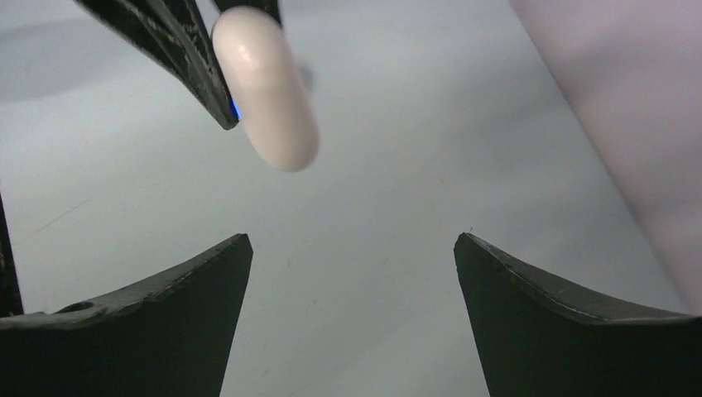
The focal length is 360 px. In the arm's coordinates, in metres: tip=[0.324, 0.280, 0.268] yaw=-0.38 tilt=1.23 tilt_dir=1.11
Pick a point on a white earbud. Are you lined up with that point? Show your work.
White earbud: at (252, 49)
Where the gripper would land if lowered straight down: (303, 291)
Error right in the picture ≈ -0.045 m
Error up in the picture ≈ 0.061 m
Picture right, in the arm's axes = (cos(yaw), sin(yaw)) = (cos(-0.38), sin(-0.38)) = (0.929, -0.371)
Picture up, in the arm's axes = (-sin(yaw), cos(yaw)) = (0.371, 0.929)
Move = error right × picture right + error up × picture up = -0.045 × (0.929, -0.371) + 0.061 × (0.371, 0.929) = (-0.019, 0.073) m
Goal = tip + move = (0.324, 0.280) + (-0.019, 0.073) = (0.305, 0.353) m
Distance to move = √((-0.019)² + 0.073²) = 0.075 m
Lined up (within 0.02 m)? 0.075 ≥ 0.02, so no
